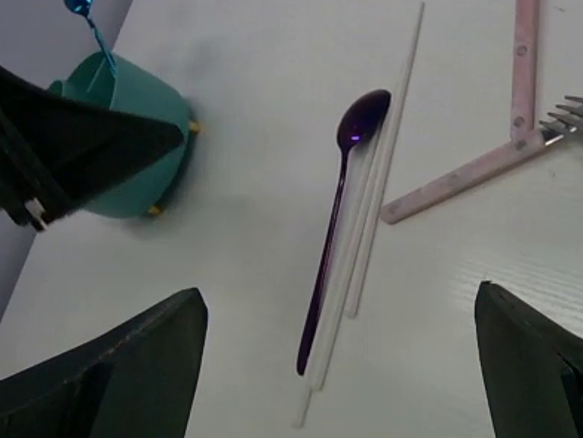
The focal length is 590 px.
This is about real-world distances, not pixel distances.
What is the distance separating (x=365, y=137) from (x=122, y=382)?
331 millimetres

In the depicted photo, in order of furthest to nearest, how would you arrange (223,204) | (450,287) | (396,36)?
1. (223,204)
2. (396,36)
3. (450,287)

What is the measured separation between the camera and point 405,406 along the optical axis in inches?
12.91

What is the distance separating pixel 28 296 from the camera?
0.76 metres

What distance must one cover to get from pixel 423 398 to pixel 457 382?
23 millimetres

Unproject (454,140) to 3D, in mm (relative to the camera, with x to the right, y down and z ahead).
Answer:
(103, -49, 360)

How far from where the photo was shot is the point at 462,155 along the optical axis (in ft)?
1.16

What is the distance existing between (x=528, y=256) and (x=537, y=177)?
45 millimetres

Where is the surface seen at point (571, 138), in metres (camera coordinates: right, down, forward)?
(0.149, -0.043, 0.296)

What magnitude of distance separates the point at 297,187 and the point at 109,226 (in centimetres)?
28.9

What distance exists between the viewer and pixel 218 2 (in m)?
0.65

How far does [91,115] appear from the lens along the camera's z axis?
32.8cm

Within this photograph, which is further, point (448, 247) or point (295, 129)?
point (295, 129)

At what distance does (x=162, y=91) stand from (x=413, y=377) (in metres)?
0.35

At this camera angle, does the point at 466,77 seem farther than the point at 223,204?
No

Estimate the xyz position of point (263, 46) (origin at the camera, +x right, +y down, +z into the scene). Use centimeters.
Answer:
(-2.5, -16.0, 55.4)

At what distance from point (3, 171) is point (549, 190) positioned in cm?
28.0

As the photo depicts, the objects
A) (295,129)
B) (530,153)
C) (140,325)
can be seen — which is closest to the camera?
(140,325)

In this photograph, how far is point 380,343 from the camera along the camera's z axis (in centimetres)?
35.4

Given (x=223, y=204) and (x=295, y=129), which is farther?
(x=223, y=204)

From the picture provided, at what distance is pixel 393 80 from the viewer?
41.6 centimetres

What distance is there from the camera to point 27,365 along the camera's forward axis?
69.1 cm

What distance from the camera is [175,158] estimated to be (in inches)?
22.03
